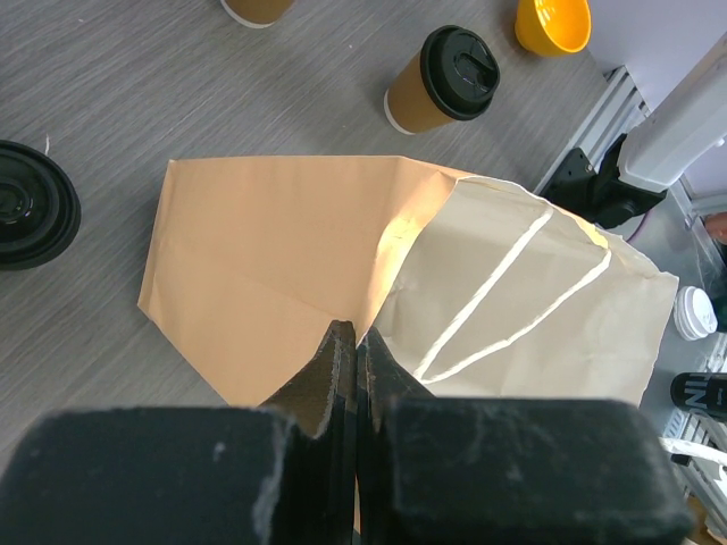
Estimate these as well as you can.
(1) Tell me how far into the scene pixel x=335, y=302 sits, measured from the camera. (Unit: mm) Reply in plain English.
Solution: The depth of pixel x=335, y=302 is 158 mm.
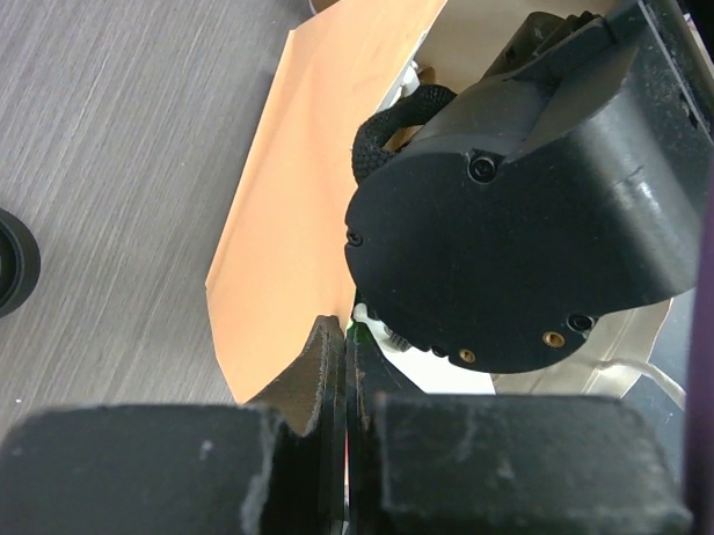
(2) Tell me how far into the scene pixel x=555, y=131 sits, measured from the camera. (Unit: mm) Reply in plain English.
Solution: The depth of pixel x=555, y=131 is 87 mm.
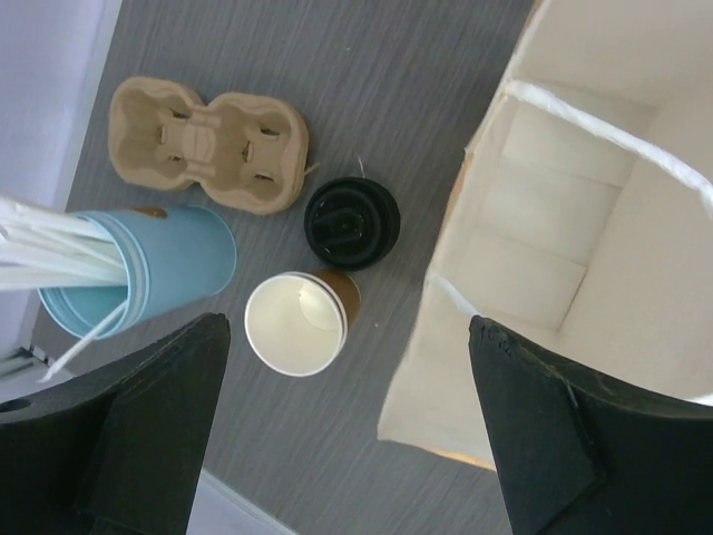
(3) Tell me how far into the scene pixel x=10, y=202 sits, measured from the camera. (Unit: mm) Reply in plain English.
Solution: The depth of pixel x=10, y=202 is 297 mm.
